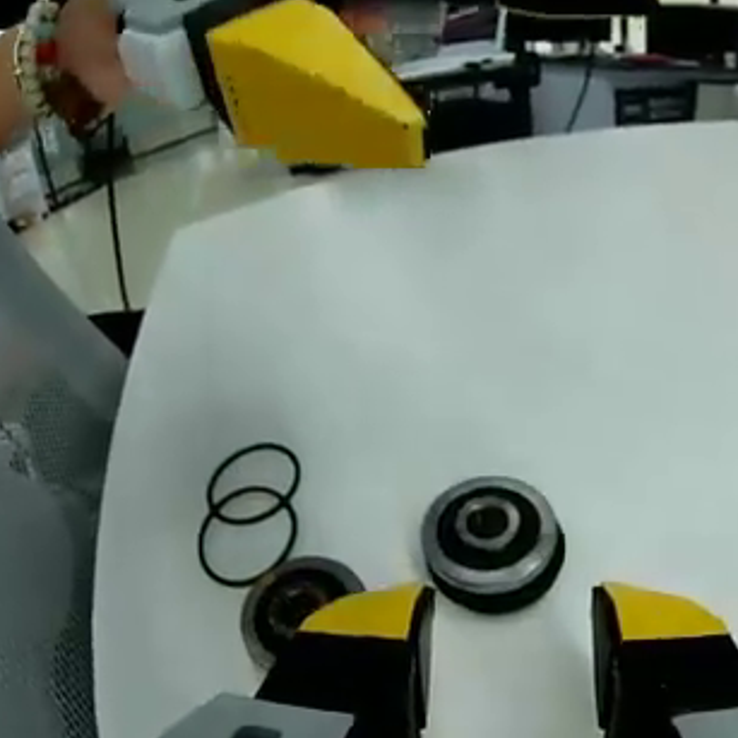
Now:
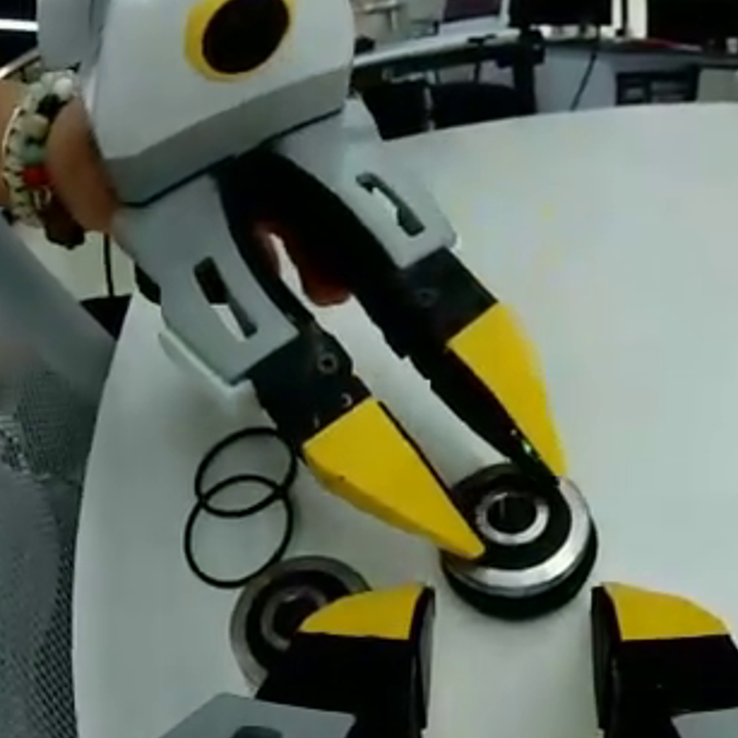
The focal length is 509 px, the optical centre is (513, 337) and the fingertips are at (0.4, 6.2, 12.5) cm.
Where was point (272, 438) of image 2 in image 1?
[278, 452]
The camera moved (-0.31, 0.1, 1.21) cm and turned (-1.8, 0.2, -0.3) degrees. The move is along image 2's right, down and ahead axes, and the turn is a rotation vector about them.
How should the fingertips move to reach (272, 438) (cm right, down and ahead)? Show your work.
Match in image 1: (278, 452)
Lens distortion: too large to triangulate
Estimated depth ≈ 18.1 cm
Right of the camera ≈ -9.4 cm
Down from the camera ≈ 4.0 cm
From the fingertips = (right, down, depth) − fingertips = (-9.4, 4.0, 18.1) − (0.4, 6.2, 12.5) = (-9.8, -2.2, 5.6) cm
Between the fingers? no
